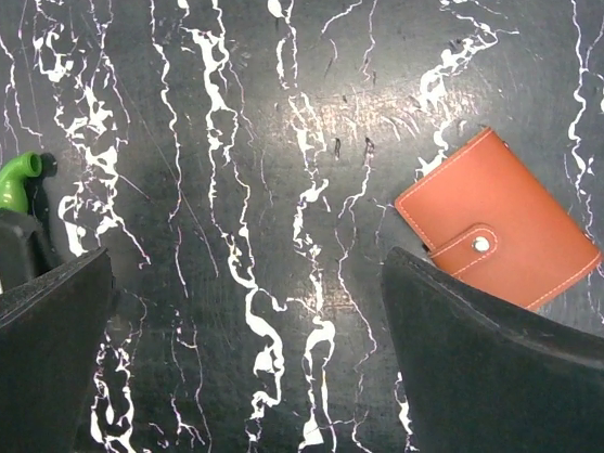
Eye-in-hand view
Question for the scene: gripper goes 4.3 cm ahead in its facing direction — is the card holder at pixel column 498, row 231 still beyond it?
yes
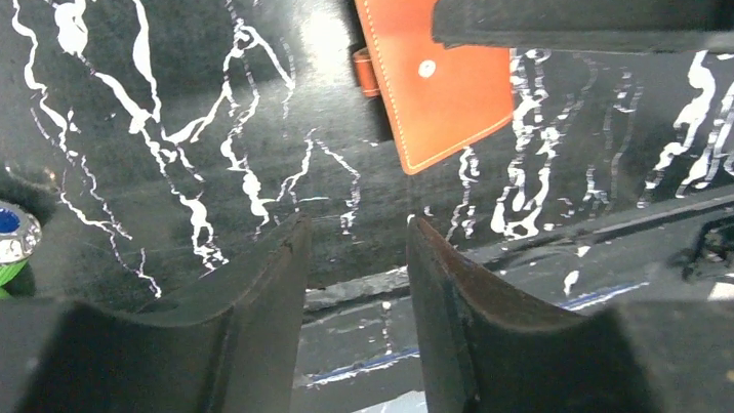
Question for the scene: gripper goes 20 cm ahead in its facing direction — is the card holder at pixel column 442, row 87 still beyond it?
no
